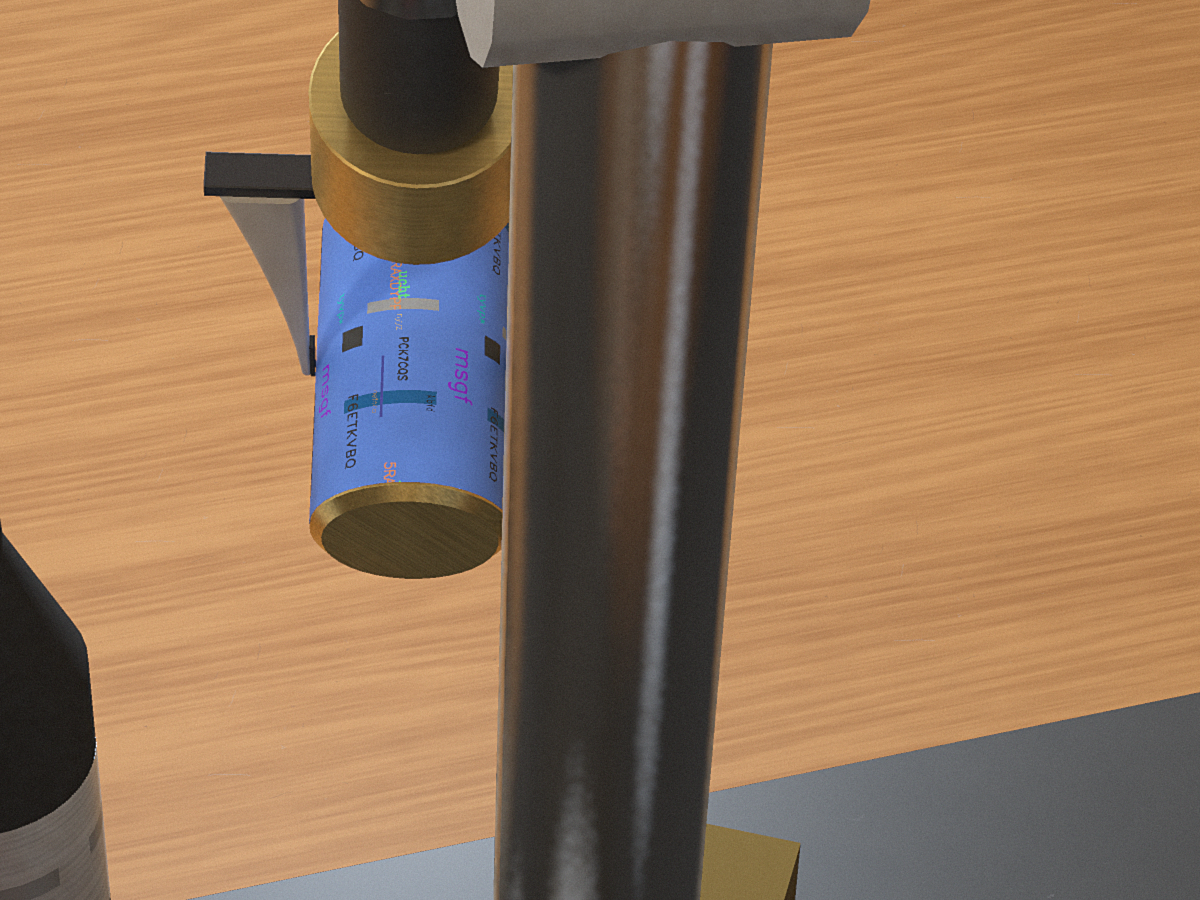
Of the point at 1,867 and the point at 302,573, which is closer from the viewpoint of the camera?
the point at 1,867

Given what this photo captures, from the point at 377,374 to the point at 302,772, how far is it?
1.066m

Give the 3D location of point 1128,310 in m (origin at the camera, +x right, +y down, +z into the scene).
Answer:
(0.397, -0.105, 2.529)

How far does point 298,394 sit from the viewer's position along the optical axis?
7.947 ft

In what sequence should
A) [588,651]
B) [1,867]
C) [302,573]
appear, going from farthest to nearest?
[302,573], [1,867], [588,651]

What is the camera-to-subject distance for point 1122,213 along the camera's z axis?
262.6 centimetres

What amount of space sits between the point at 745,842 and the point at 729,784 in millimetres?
946

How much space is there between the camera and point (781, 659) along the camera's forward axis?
222.2 centimetres

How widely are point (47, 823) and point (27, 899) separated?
1.19 inches

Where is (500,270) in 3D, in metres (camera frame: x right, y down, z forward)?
(-0.033, -0.060, 1.129)

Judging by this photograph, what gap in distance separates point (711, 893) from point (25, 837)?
0.251m

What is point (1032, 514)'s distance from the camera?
7.689 feet

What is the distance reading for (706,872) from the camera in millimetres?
1177

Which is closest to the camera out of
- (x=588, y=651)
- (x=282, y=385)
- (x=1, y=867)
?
(x=588, y=651)

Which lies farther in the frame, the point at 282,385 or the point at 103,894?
the point at 282,385

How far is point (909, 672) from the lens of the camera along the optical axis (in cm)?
221.6

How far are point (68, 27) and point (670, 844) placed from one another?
81.76 inches

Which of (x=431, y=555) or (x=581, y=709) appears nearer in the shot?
(x=581, y=709)

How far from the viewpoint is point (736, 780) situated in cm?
213.4

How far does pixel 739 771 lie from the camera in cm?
214.1

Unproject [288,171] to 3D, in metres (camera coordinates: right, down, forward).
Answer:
(-0.094, -0.084, 1.014)

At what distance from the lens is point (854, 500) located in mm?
2349

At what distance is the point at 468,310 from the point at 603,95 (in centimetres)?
45.4
